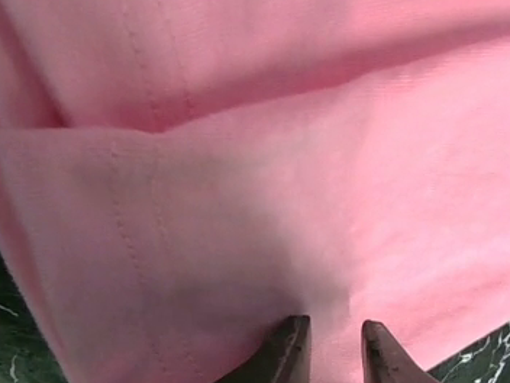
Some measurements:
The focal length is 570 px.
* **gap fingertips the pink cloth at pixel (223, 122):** 6.8cm.
